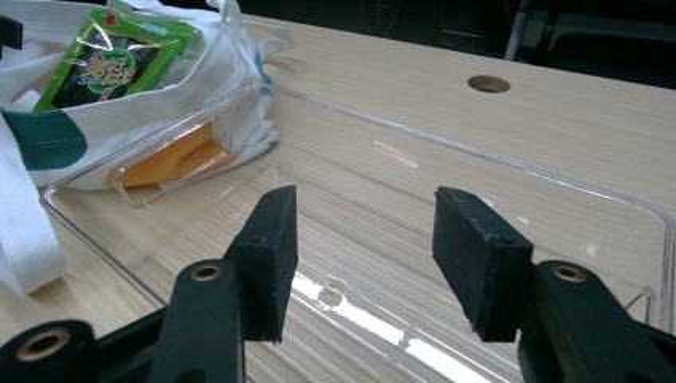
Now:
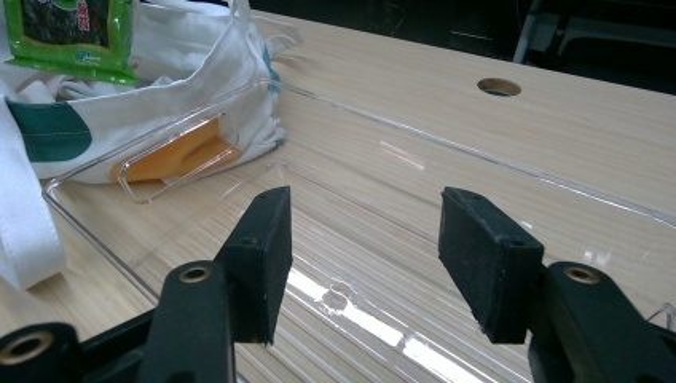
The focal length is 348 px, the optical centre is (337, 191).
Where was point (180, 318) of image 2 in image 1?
on the gripper
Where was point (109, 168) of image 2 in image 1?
[104, 174]
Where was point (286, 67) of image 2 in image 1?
[278, 70]
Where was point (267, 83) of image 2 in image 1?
[259, 86]
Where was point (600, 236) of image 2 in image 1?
[588, 227]
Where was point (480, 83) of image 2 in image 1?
[470, 81]
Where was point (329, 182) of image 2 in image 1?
[323, 182]
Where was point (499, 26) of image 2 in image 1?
[490, 24]
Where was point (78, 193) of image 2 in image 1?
[75, 200]
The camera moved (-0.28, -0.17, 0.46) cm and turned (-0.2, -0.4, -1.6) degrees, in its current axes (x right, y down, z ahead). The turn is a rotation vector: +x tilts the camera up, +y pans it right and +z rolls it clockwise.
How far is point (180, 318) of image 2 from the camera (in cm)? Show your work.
Match in image 1: it moves with the camera, so can't triangulate
Depth by eye ≈ 5.7 cm
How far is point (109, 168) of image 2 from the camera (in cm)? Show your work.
Match in image 1: (104, 174)
Lens distortion: small
Corrected for the turn = (104, 174) rotated by (0.2, 0.4, 1.6) degrees = (108, 166)
Disparity in y = 166 - 168 = -2 px, too small to triangulate
Depth by eye ≈ 25.9 cm
